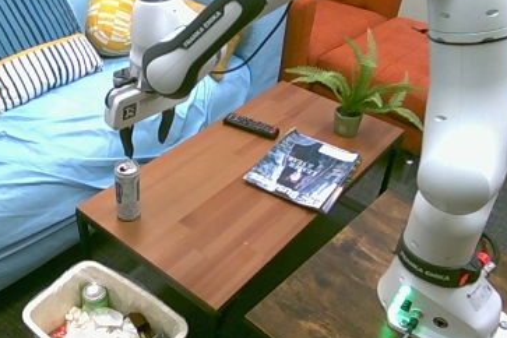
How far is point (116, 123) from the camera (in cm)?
105.1
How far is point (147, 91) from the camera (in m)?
1.060
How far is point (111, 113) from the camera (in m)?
1.045
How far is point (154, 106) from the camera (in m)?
1.102
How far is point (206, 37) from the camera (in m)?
0.842
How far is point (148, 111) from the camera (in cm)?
109.7
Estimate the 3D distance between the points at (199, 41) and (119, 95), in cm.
23.8
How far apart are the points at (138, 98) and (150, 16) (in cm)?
17.3
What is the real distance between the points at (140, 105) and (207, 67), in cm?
19.1
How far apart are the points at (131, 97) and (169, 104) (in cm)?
11.3
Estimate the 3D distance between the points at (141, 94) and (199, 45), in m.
0.236
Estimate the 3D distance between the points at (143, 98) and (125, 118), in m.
0.052
